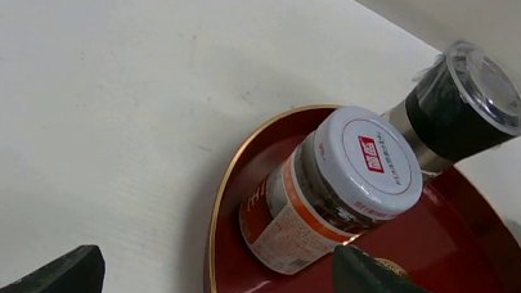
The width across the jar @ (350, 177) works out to 56 millimetres.
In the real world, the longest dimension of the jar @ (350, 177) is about 104 millimetres.
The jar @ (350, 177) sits 233 millimetres from the camera.
